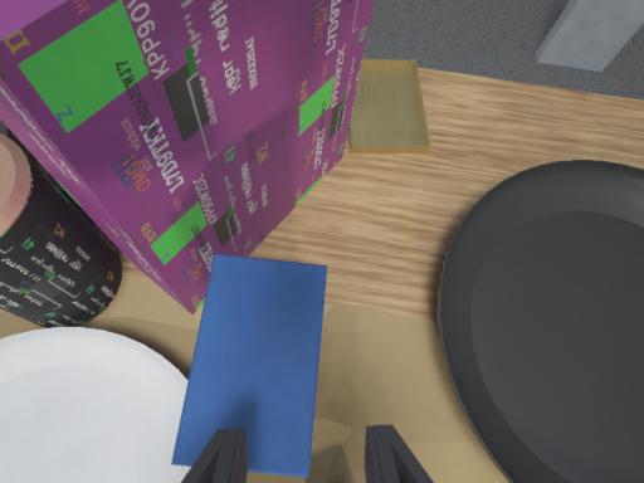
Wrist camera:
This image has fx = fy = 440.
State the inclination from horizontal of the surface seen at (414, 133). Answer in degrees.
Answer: 0
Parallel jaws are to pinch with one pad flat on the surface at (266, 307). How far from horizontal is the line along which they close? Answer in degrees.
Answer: 90
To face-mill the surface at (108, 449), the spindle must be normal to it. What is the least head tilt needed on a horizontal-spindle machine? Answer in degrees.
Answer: 90
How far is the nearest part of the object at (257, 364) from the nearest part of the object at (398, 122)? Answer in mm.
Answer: 153
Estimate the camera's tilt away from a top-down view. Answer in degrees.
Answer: 24
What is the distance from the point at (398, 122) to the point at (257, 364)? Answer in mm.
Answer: 276
